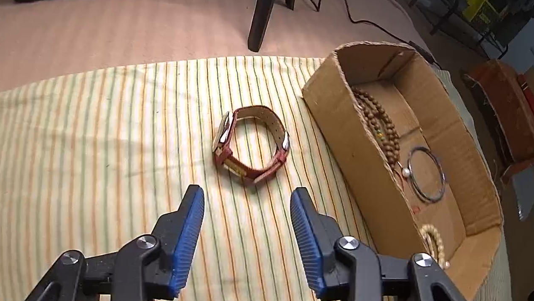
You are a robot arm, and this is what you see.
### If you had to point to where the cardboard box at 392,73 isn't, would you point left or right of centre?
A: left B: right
A

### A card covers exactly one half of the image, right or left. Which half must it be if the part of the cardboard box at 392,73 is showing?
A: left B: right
A

